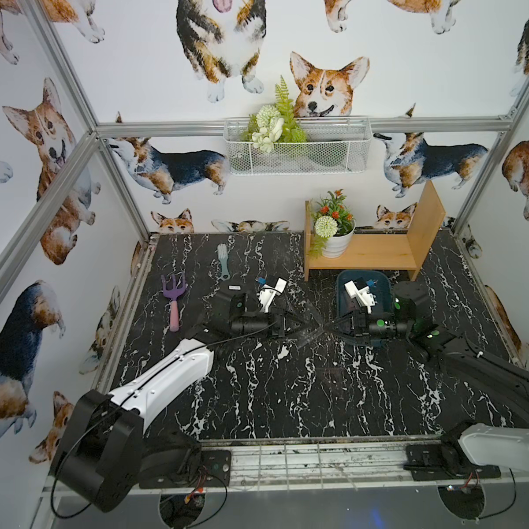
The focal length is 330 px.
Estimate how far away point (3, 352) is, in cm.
61.7
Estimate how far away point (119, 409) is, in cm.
44.4
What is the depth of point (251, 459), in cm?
77.0
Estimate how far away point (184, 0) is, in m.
0.740
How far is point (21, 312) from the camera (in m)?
0.682
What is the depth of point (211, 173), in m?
1.079
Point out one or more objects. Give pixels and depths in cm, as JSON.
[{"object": "clear triangle set square", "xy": [323, 330], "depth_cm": 98.1}, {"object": "teal plastic storage box", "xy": [378, 280], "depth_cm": 101.9}, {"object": "teal cleaning brush", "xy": [222, 251], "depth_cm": 117.4}, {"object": "purple pink garden rake", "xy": [175, 292], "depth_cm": 107.1}, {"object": "green fern white flowers", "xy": [271, 125], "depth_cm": 80.4}, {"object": "potted flower white pot", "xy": [334, 225], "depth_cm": 94.1}]
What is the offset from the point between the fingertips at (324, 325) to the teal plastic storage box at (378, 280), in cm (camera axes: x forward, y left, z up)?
26.8, -19.6, 8.7
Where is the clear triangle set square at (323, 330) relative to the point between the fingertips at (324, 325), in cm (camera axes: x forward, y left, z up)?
23.1, -2.3, -6.0
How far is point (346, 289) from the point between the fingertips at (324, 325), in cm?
9.9
